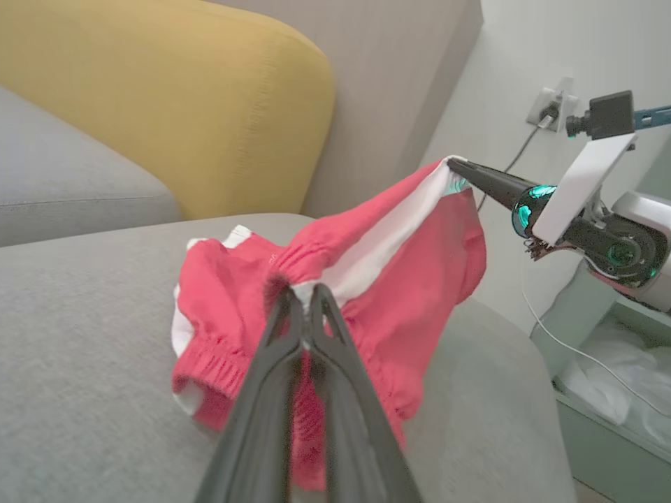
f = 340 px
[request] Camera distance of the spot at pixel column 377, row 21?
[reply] Around 29.6 in.
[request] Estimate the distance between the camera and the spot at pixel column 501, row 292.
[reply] Around 37.5 in.
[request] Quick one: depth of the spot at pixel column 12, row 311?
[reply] Around 7.3 in.
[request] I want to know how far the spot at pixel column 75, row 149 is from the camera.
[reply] Around 22.2 in.
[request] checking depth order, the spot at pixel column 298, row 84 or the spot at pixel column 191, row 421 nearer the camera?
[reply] The spot at pixel column 191, row 421.
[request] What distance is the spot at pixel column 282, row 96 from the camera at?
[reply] Around 24.1 in.
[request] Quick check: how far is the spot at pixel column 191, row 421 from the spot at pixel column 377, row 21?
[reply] Around 33.1 in.
